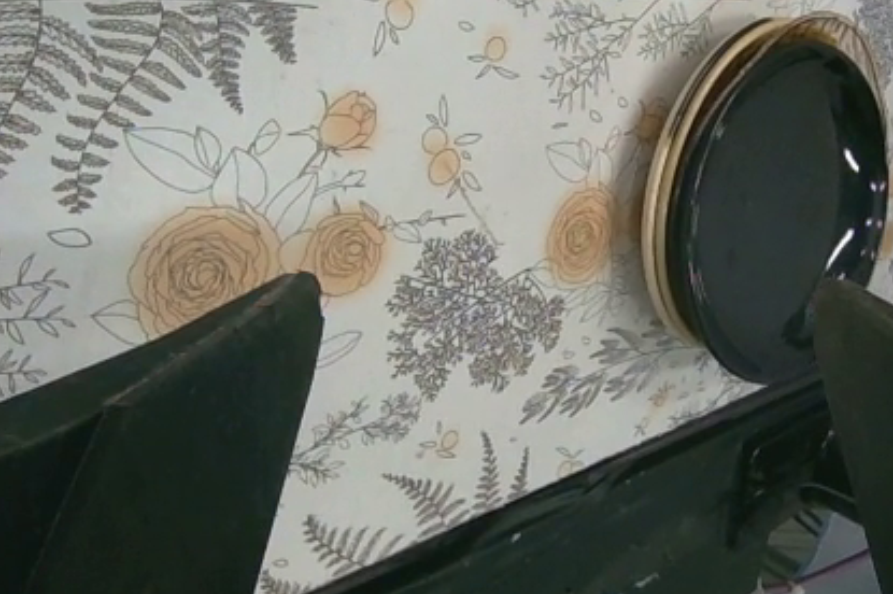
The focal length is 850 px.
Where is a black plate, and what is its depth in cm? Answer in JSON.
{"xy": [777, 196], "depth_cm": 38.4}
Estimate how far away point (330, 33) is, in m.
0.23
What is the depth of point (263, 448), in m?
0.12
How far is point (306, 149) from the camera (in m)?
0.23
